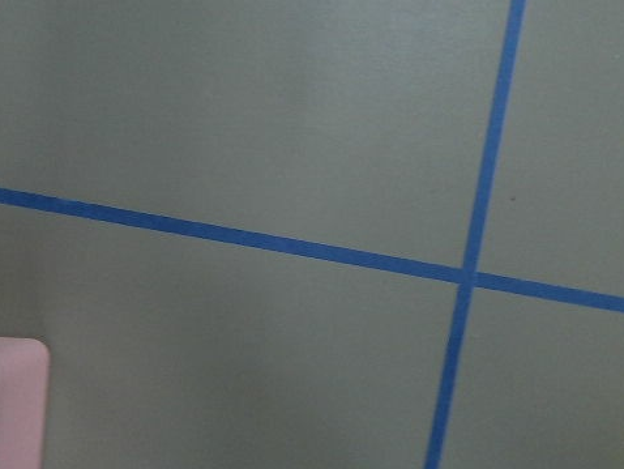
The camera is separated from the spot at pixel 419,114 by 410 mm.
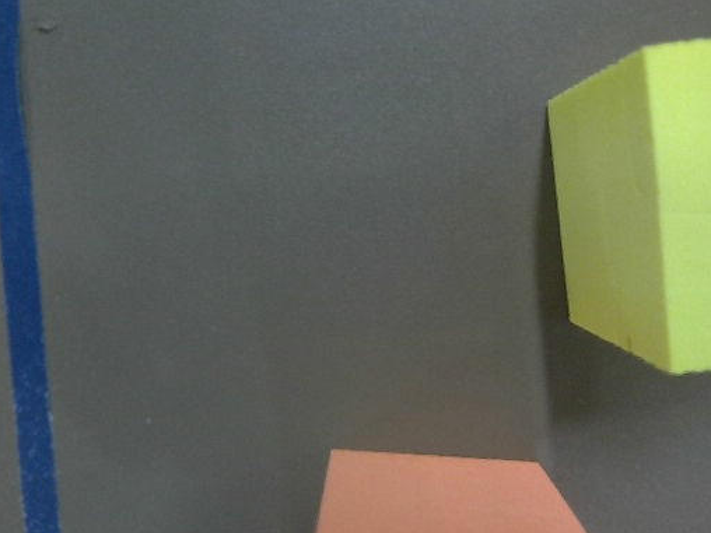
The camera is separated from the spot at pixel 135,260 by 181 mm.
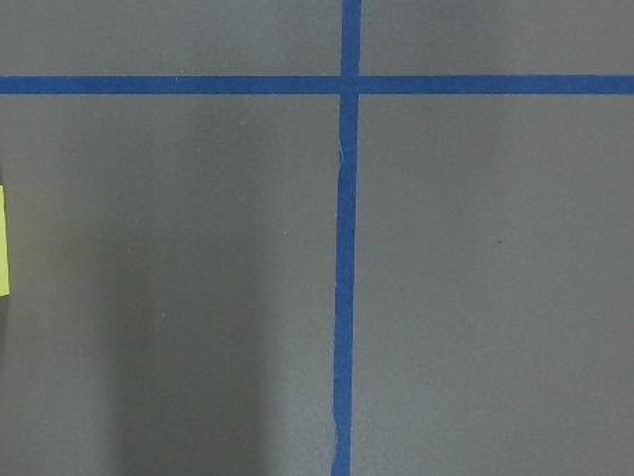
The camera is separated from the spot at pixel 296,377 by 355 mm.
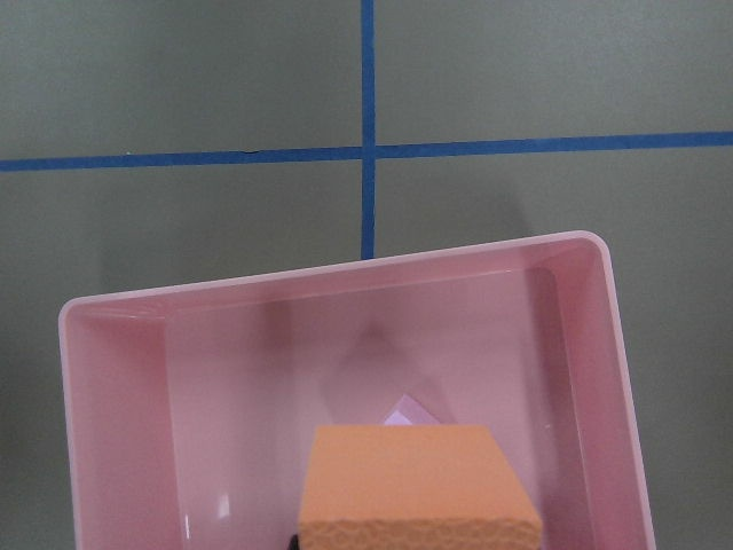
The camera is separated from the spot at pixel 369,437 by 156 mm.
